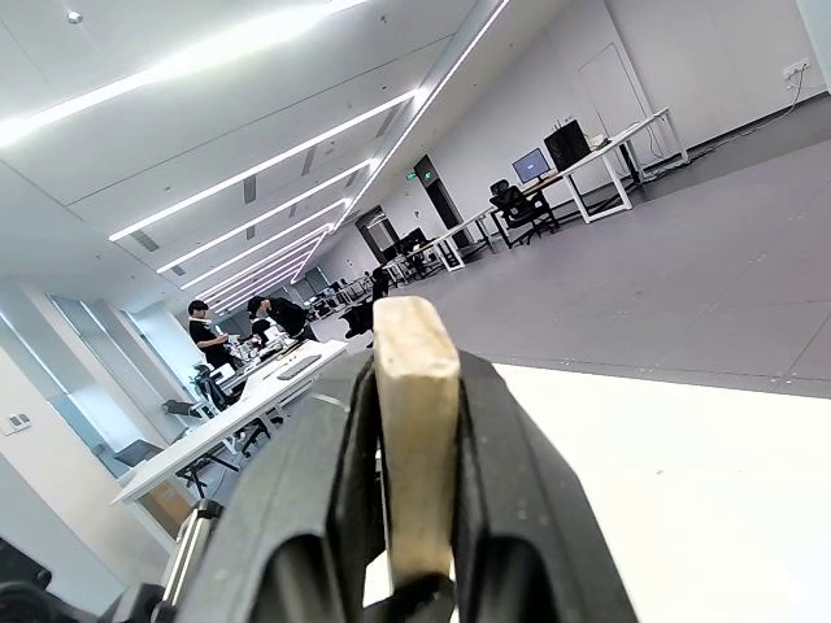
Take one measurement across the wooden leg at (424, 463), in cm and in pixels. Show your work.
Real size: about 6.0 cm
Opposite edges: (412, 297), (433, 572)
Size in the image = sqrt((433 - 412)^2 + (572 - 297)^2) = 276 px
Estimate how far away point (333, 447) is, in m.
0.062
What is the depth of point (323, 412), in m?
0.070
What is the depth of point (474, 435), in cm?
6.3
